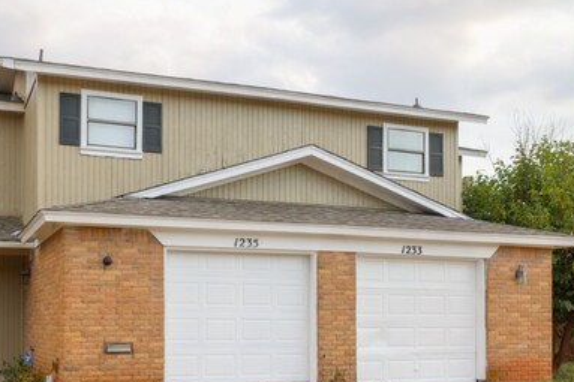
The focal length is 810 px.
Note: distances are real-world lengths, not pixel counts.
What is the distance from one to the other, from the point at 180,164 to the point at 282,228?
12.1 ft

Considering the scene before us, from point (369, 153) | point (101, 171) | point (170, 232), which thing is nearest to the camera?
point (170, 232)

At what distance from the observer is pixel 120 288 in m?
11.8

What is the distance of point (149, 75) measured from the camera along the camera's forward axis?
50.0 feet

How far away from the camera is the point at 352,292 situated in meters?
13.4

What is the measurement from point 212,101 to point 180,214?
449 centimetres

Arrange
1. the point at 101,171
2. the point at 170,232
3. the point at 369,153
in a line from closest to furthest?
the point at 170,232 → the point at 101,171 → the point at 369,153

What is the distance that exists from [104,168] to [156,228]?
325cm

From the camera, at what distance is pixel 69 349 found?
37.3 feet

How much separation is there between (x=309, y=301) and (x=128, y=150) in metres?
4.65

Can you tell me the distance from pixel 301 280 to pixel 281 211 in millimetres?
1352

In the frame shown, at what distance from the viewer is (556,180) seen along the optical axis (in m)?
18.4

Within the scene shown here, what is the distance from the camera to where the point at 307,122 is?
1725 centimetres

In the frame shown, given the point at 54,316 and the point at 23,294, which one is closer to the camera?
the point at 54,316

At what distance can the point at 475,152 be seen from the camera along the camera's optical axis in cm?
2195

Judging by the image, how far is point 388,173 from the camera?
58.8ft

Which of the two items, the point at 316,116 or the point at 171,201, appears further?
the point at 316,116

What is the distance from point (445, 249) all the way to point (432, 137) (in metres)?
4.94

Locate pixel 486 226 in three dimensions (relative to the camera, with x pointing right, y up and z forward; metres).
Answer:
(3.62, -0.66, 15.00)

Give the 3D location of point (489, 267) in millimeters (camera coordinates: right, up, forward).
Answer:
(3561, -1355, 14491)

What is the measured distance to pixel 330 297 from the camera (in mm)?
13147

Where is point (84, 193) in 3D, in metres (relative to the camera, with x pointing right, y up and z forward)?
(-3.68, -0.05, 14.54)
